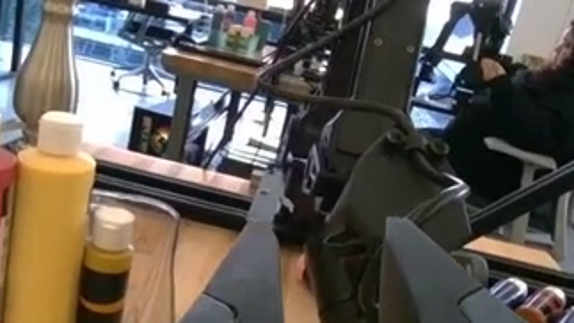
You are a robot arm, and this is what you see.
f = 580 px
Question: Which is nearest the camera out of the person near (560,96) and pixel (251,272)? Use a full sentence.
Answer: Between the person near (560,96) and pixel (251,272), the one more in the foreground is pixel (251,272).

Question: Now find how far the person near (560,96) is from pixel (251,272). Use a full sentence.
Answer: Measured point to point, pixel (251,272) and the person near (560,96) are 2.20 metres apart.

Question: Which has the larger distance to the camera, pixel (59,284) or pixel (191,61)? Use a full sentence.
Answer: Ranking pixel (59,284) and pixel (191,61) by depth, the farther comes out as pixel (191,61).

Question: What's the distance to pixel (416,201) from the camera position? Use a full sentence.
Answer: The distance between the camera and pixel (416,201) comes out to 0.29 metres.

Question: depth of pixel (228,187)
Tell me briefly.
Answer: Measured from the camera, pixel (228,187) is 0.77 metres away.

